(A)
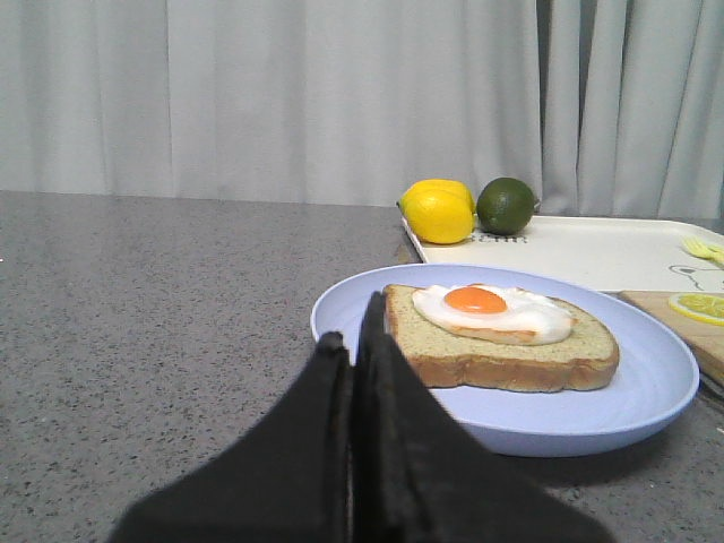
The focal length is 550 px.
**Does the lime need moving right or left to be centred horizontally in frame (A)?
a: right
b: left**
b

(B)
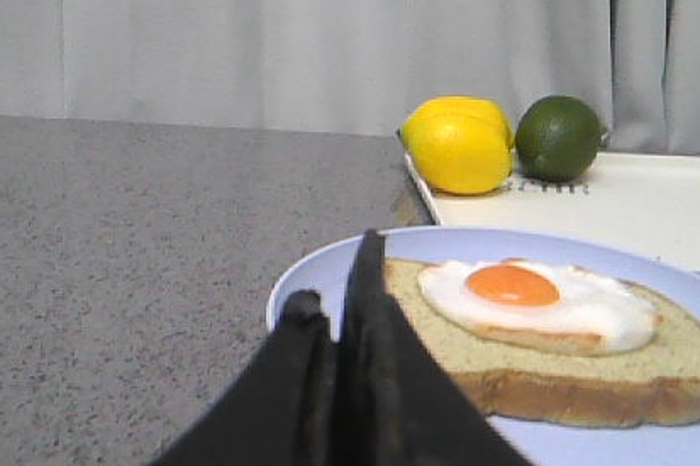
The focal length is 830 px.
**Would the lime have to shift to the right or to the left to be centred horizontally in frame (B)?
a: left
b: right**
a

